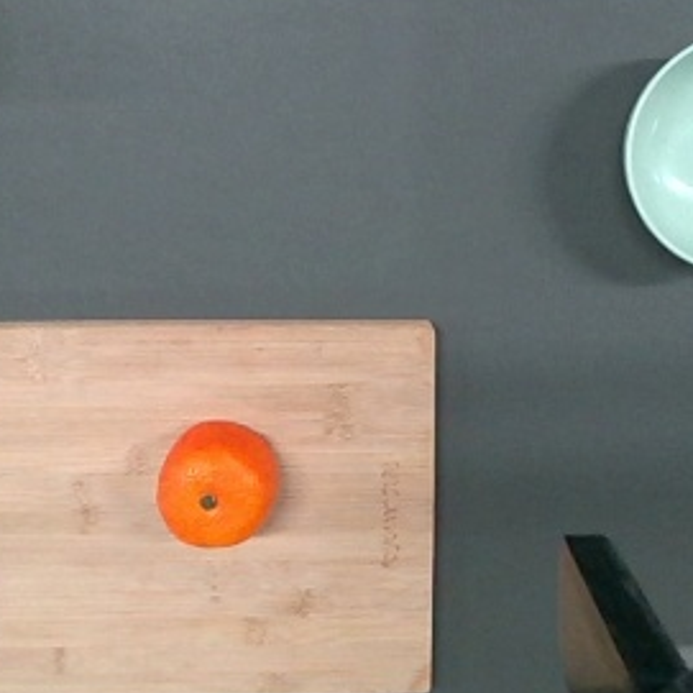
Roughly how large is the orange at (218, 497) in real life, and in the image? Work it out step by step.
Actual span ≈ 7.2 cm
Edges: (218, 420), (218, 548)
Span in pixels = 548 − 420 = 128 px
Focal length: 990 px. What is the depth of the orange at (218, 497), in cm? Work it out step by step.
Distance = focal length × actual span ÷ span in pixels = 990 × 7.2 ÷ 128 = 55.7 cm
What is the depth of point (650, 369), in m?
0.612
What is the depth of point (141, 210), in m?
0.596
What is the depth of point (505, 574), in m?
0.626
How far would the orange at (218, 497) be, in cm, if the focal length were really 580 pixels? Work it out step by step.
Distance = focal length × actual span ÷ span in pixels = 580 × 7.2 ÷ 128 = 32.6 cm
